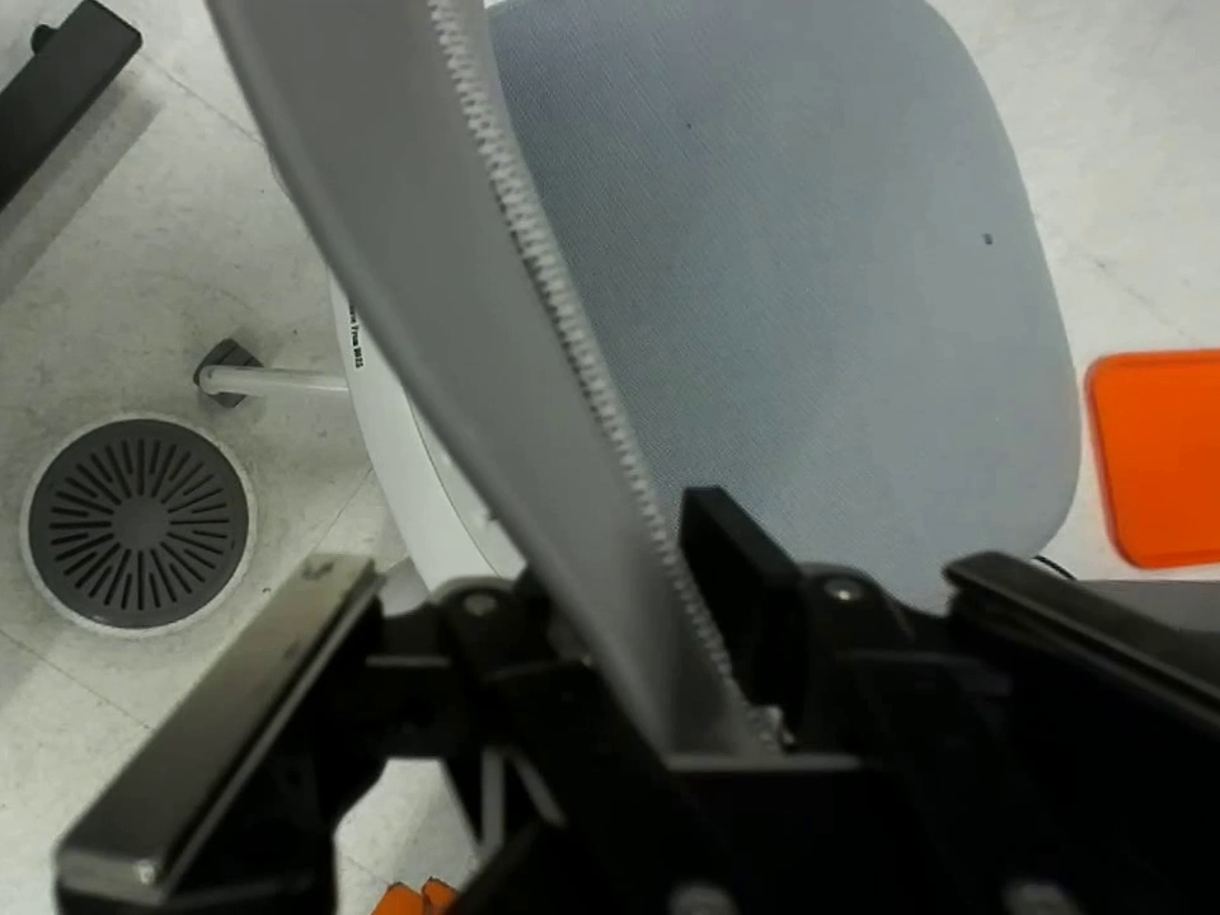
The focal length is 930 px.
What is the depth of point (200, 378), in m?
1.01
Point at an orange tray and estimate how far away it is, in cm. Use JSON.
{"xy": [1196, 411], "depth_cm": 134.1}
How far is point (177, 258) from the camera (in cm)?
106.9
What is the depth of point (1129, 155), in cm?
139.1
